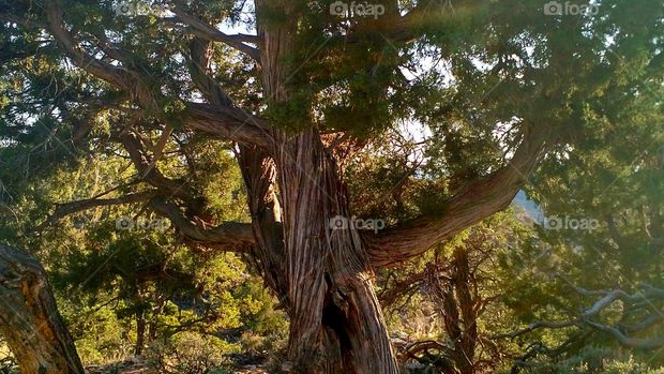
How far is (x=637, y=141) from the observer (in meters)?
8.20

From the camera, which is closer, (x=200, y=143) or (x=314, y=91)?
(x=314, y=91)

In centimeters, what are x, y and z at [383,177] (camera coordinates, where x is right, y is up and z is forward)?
(69, 13, 983)

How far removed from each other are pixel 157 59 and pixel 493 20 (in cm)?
406

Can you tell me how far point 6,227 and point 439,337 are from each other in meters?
11.3

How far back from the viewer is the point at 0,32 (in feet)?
28.4

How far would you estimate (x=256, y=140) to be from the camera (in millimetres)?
8721

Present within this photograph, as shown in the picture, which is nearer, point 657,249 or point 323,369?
point 323,369

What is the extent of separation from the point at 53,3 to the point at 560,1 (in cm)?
550

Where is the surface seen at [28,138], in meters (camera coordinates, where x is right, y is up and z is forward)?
(-3.47, 0.55, 8.53)

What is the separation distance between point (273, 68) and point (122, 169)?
3.89 m

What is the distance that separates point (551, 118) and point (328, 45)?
248 centimetres

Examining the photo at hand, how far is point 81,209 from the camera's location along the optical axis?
10.2 metres

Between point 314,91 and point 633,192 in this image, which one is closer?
point 314,91

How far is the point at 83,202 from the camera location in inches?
396

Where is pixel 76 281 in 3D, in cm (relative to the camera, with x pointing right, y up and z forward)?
(-421, -155, 1227)

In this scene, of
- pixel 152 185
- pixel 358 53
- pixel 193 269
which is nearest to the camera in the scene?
pixel 358 53

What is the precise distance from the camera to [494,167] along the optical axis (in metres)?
9.05

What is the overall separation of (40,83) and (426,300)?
970 centimetres

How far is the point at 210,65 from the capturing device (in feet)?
34.9

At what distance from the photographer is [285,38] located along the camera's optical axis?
27.1 feet

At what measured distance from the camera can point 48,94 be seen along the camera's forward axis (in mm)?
8927

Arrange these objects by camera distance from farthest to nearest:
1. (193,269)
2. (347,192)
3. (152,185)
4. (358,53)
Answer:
(193,269), (152,185), (347,192), (358,53)
